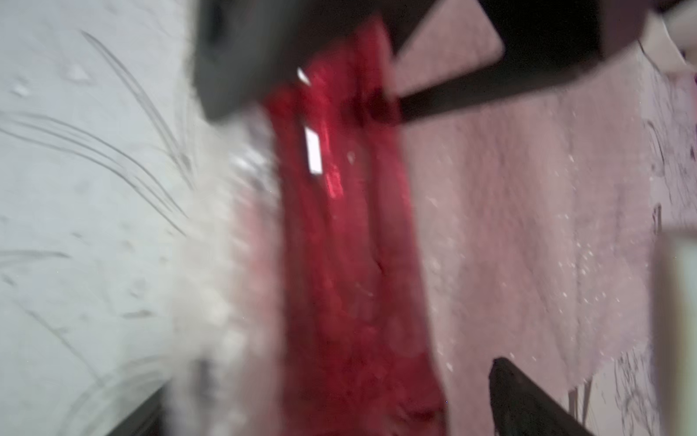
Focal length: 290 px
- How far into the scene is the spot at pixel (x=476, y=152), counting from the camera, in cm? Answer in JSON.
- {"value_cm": 16.9}
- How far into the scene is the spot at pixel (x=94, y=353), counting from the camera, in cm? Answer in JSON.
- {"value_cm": 8.8}
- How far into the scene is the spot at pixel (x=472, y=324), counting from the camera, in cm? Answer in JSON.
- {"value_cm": 16.0}
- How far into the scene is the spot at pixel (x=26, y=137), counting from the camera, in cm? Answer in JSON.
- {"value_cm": 8.3}
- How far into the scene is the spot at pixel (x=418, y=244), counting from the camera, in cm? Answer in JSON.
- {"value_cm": 14.6}
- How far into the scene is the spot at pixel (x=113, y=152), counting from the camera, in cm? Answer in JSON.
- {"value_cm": 9.2}
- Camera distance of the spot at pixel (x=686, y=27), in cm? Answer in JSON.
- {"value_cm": 26.9}
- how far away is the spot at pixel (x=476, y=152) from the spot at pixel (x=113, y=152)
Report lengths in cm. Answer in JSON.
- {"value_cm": 16.7}
